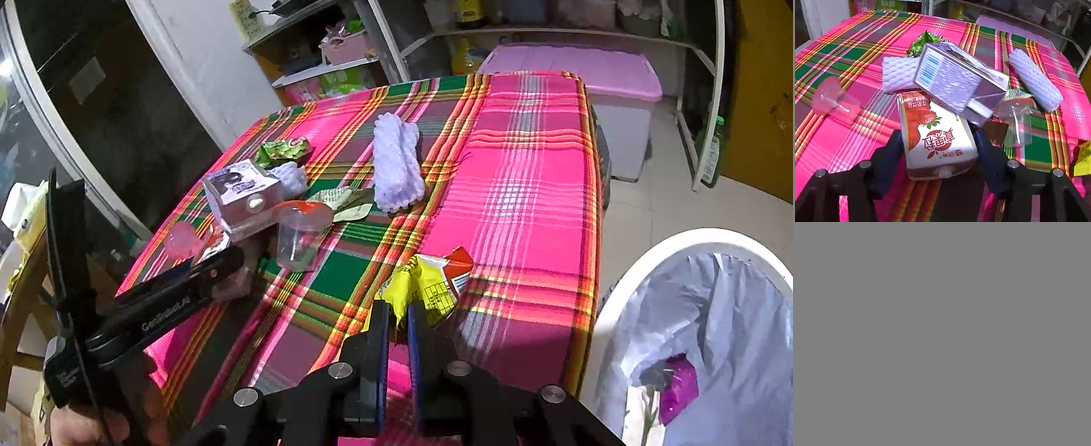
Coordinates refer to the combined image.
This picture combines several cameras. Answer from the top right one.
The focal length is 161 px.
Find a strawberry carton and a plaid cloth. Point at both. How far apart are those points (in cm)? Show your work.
Strawberry carton: at (936, 135), depth: about 10.9 cm
Plaid cloth: at (810, 54), depth: about 23.6 cm
Difference in the image plane: about 27.4 cm
Depth difference = 23.6 - 10.9 = 12.7 cm
Total distance = sqrt(difference in the image plane^2 + depth difference^2) = sqrt(27.4^2 + 12.7^2) = 30.2 cm
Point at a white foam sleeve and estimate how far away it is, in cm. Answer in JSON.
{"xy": [900, 75], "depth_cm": 16.7}
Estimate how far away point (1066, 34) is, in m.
0.836
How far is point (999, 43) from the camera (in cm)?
30.4
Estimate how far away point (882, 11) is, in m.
0.392
